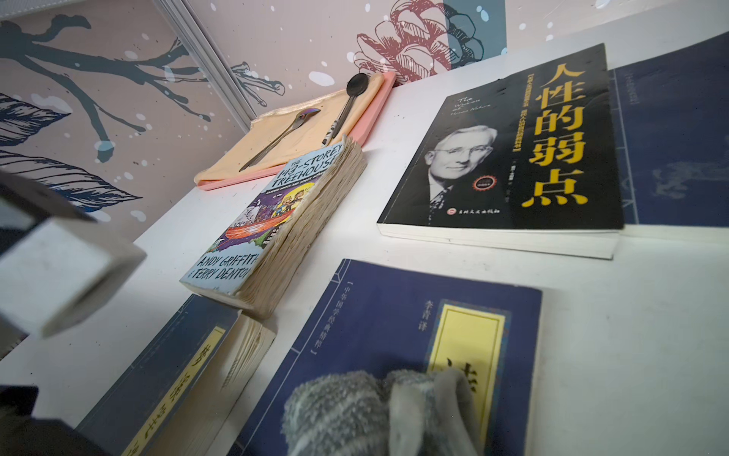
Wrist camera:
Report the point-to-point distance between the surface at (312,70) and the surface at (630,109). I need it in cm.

52.4

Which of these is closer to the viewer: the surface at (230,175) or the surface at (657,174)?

surface at (657,174)

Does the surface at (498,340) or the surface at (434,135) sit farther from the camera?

surface at (434,135)

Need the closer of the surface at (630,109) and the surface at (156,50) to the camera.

surface at (630,109)

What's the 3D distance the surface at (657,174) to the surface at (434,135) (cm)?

15.1

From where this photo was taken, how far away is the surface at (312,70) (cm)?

53.2

